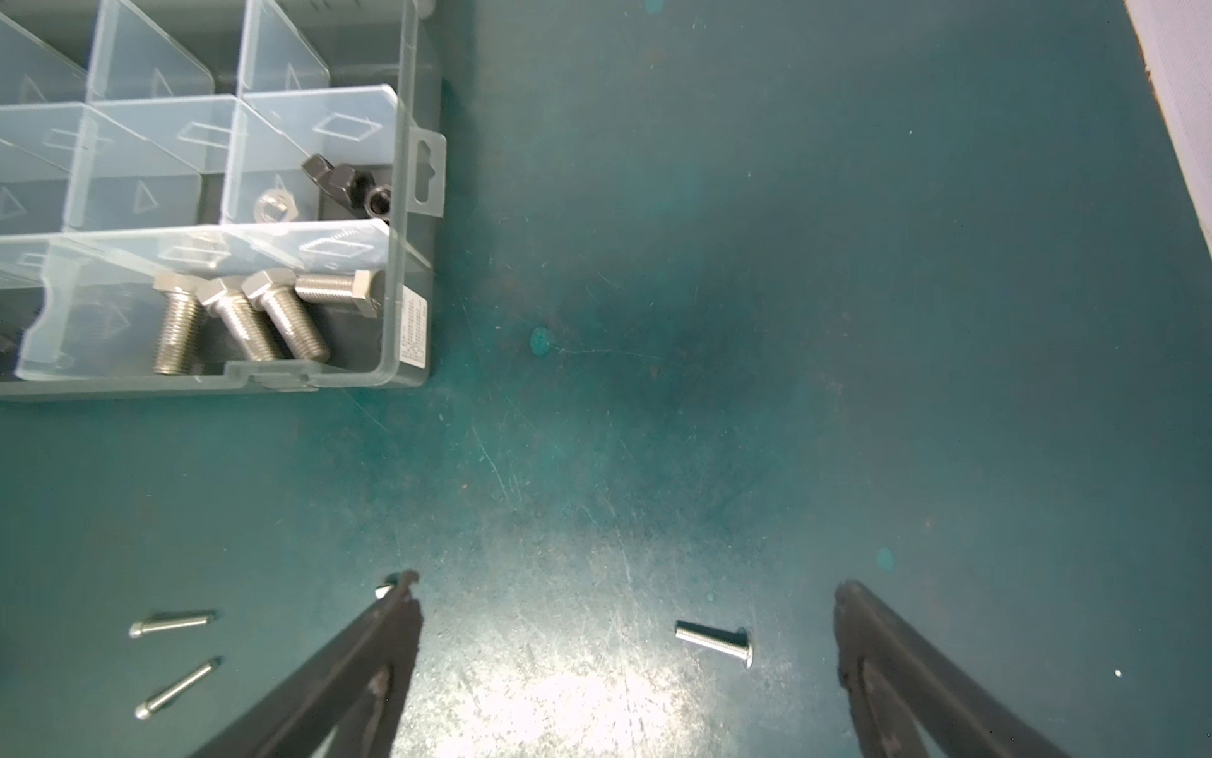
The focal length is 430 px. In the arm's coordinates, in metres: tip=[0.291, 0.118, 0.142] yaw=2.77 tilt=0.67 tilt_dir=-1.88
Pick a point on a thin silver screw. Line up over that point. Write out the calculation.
Thin silver screw: pixel (742, 651)
Spot straight below the gripper: (631, 520)
Error right in the picture ≈ 0.054 m
Error up in the picture ≈ -0.058 m
Picture right, in the arm's axes = (cos(yaw), sin(yaw)) = (cos(2.77), sin(2.77)) = (-0.932, 0.363)
Picture up, in the arm's axes = (-sin(yaw), cos(yaw)) = (-0.363, -0.932)
Move = error right × picture right + error up × picture up = 0.054 × (-0.932, 0.363) + (-0.058) × (-0.363, -0.932) = (-0.029, 0.074) m
Target = tip + move = (0.291, 0.118) + (-0.029, 0.074) = (0.262, 0.192) m
Distance to move = √((-0.029)² + 0.074²) = 0.079 m
Lined up before the move (within 0.02 m)? 0.079 ≥ 0.02, so no
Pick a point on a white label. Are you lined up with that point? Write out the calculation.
White label: pixel (414, 309)
Spot straight below the gripper: (631, 520)
Error right in the picture ≈ -0.109 m
Error up in the picture ≈ 0.100 m
Picture right, in the arm's axes = (cos(yaw), sin(yaw)) = (cos(2.77), sin(2.77)) = (-0.932, 0.363)
Picture up, in the arm's axes = (-sin(yaw), cos(yaw)) = (-0.363, -0.932)
Move = error right × picture right + error up × picture up = -0.109 × (-0.932, 0.363) + 0.100 × (-0.363, -0.932) = (0.065, -0.133) m
Target = tip + move = (0.291, 0.118) + (0.065, -0.133) = (0.356, -0.015) m
Distance to move = √(0.065² + (-0.133)²) = 0.148 m
Lined up (within 0.02 m)? 0.148 ≥ 0.02, so no
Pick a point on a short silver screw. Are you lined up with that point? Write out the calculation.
Short silver screw: pixel (271, 285)
Spot straight below the gripper: (631, 520)
Error right in the picture ≈ -0.187 m
Error up in the picture ≈ 0.115 m
Picture right, in the arm's axes = (cos(yaw), sin(yaw)) = (cos(2.77), sin(2.77)) = (-0.932, 0.363)
Picture up, in the arm's axes = (-sin(yaw), cos(yaw)) = (-0.363, -0.932)
Move = error right × picture right + error up × picture up = -0.187 × (-0.932, 0.363) + 0.115 × (-0.363, -0.932) = (0.133, -0.175) m
Target = tip + move = (0.291, 0.118) + (0.133, -0.175) = (0.424, -0.057) m
Distance to move = √(0.133² + (-0.175)²) = 0.220 m
Lined up (within 0.02 m)? 0.220 ≥ 0.02, so no
